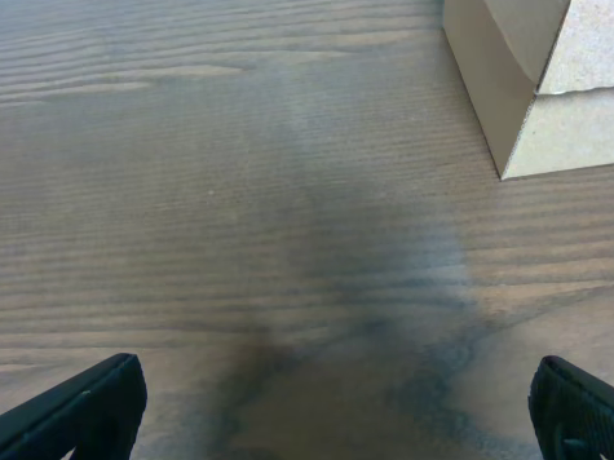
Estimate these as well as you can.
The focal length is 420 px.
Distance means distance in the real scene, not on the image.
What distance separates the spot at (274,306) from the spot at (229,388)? 3.9 centimetres
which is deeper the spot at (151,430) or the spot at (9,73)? The spot at (9,73)
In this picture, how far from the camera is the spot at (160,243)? 22.2 centimetres
